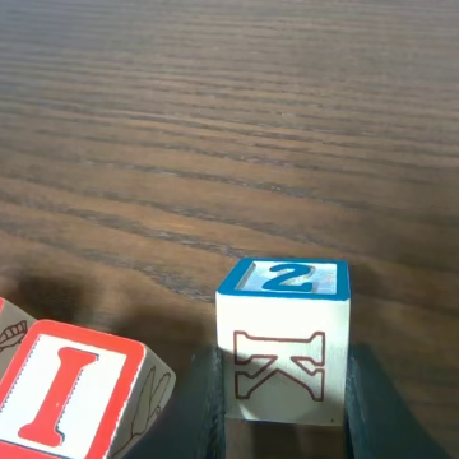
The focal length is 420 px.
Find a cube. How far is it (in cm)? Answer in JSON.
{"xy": [283, 295], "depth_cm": 9.0}
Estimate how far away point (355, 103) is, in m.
0.18
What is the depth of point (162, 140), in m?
0.17
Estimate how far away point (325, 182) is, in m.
0.16
